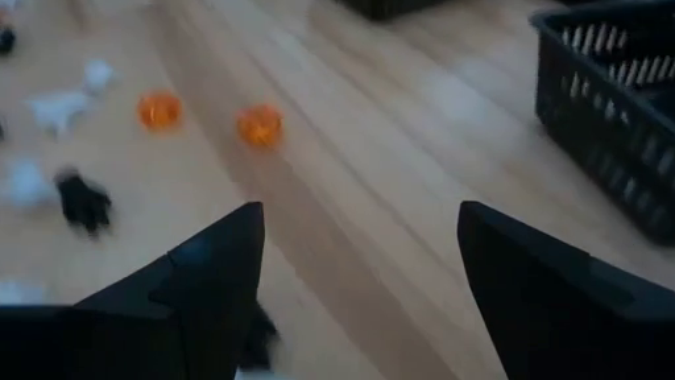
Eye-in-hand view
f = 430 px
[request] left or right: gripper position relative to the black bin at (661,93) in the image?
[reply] Left
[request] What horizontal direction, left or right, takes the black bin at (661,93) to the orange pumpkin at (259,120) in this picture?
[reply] Left
